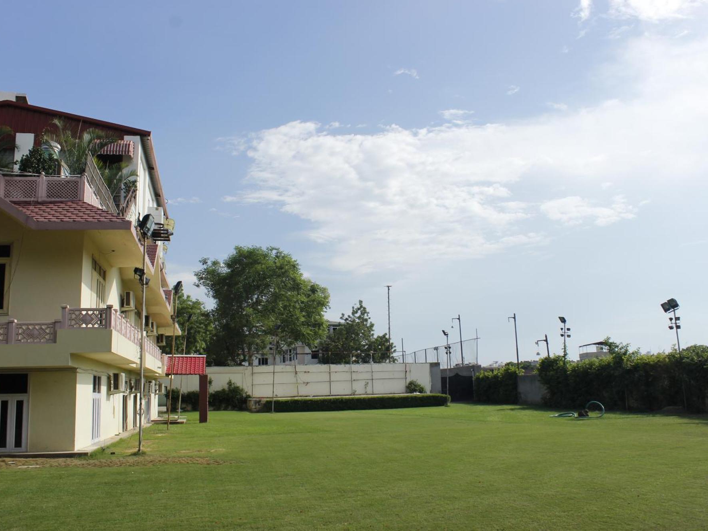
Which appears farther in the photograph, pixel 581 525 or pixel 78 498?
pixel 78 498

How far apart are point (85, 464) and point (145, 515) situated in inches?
294

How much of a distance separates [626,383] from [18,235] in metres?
32.3

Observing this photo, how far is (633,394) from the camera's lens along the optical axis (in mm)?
36966

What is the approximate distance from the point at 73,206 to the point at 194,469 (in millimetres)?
9084

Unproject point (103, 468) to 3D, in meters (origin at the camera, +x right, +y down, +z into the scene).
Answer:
(-5.85, 4.75, 14.91)

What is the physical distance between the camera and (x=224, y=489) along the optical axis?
11.6m

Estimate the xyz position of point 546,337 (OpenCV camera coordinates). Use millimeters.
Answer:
(17186, 6500, 57900)

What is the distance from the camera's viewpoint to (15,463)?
1590cm

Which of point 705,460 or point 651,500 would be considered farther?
point 705,460

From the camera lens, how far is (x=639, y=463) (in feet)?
45.3

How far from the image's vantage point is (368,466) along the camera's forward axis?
46.7ft

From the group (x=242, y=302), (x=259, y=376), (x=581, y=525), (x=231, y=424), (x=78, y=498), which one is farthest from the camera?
(x=242, y=302)

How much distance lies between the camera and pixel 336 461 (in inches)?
605

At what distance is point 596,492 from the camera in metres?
10.5

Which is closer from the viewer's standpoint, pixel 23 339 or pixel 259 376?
pixel 23 339

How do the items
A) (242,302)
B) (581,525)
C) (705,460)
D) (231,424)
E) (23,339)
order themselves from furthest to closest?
(242,302)
(231,424)
(23,339)
(705,460)
(581,525)

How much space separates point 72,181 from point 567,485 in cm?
1612

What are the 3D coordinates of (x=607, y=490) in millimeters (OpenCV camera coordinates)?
(4218, 3738, 10770)

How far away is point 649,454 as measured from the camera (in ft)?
50.4

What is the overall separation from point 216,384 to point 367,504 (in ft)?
145

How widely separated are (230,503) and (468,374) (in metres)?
51.5

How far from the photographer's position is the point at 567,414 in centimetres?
3388
